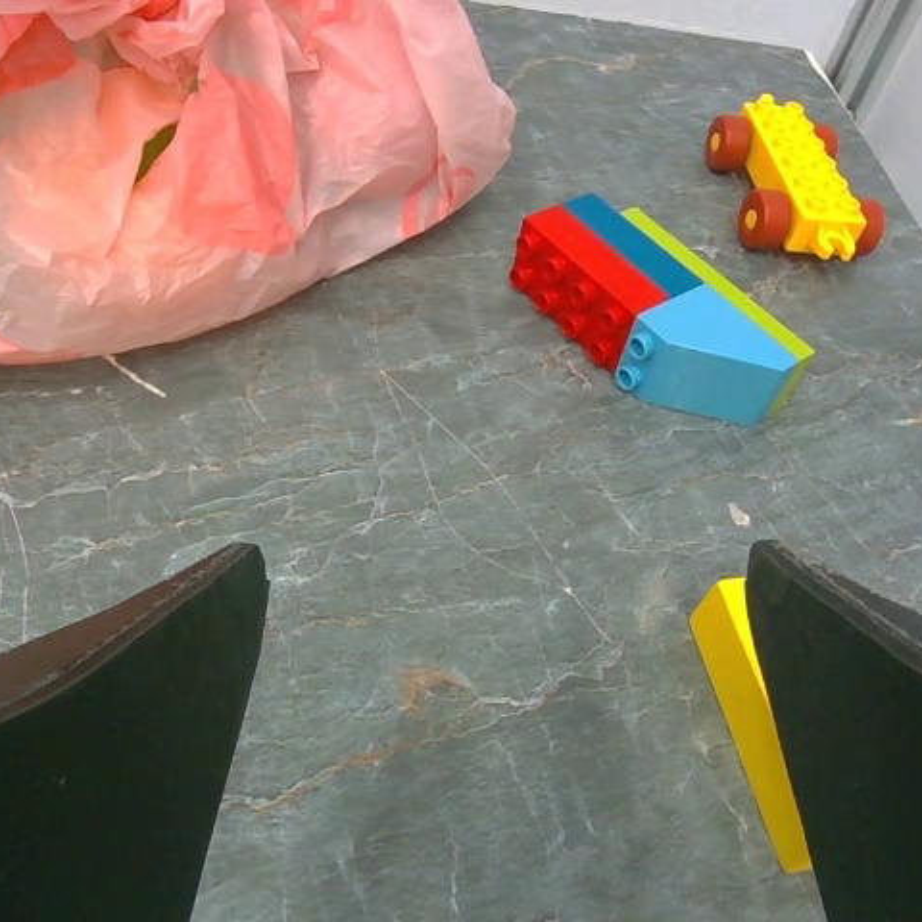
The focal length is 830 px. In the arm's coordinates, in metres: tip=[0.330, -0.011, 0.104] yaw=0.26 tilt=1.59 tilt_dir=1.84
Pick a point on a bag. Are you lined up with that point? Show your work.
Bag: pixel (27, 181)
Where the gripper would land if lowered vertically: (447, 756)
Error right in the image ≈ -0.136 m
Error up in the image ≈ 0.130 m
Image right, in the arm's axes = (cos(yaw), sin(yaw)) = (cos(0.26), sin(0.26)) = (0.966, 0.257)
Image up, in the arm's axes = (-sin(yaw), cos(yaw)) = (-0.257, 0.966)
Move = error right × image right + error up × image up = -0.136 × (0.966, 0.257) + 0.130 × (-0.257, 0.966) = (-0.165, 0.091) m
New position = tip + move = (0.330, -0.011) + (-0.165, 0.091) = (0.165, 0.080) m
Length of the move = √((-0.165)² + 0.091²) = 0.188 m
Lined up (within 0.02 m)? 0.188 ≥ 0.02, so no
